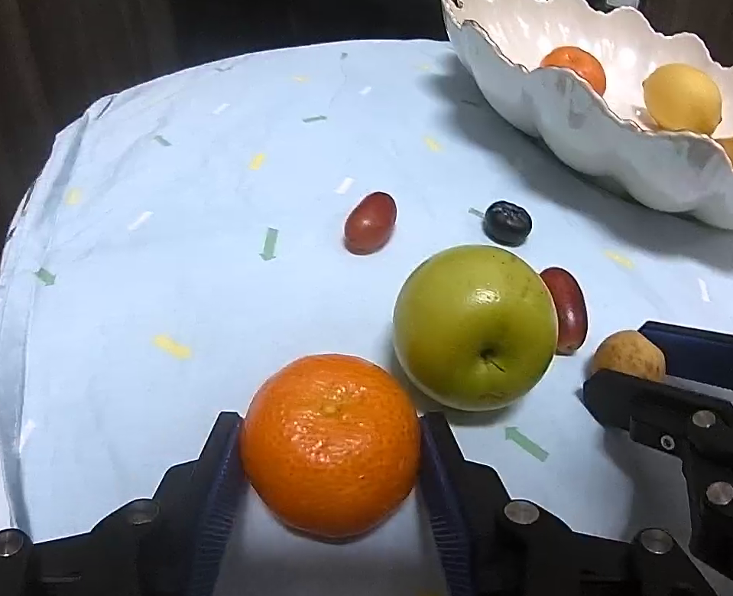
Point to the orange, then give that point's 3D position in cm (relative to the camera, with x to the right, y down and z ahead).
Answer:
[332,446], at (-0.7, 3.1, 9.5)

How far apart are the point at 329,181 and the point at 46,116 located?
38.9 centimetres

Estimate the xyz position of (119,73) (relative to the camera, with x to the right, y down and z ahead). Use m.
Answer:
(-0.312, -0.292, 0.494)

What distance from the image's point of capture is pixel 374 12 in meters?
0.486

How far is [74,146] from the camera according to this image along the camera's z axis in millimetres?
231

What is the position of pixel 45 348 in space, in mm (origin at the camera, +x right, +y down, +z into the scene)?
(-116, 18, 141)

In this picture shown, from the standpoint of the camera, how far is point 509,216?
0.635 feet

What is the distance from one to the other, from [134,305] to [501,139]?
0.216 meters

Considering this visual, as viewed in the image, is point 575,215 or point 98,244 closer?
point 98,244

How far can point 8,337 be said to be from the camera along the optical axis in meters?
0.139

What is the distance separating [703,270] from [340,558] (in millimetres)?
215

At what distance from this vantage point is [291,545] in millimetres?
110

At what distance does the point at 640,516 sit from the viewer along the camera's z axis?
0.117 m

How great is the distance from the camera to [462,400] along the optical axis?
0.410 feet

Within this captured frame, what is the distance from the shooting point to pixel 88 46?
1.371 ft

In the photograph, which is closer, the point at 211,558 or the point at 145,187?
the point at 211,558

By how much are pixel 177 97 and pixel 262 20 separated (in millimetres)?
311
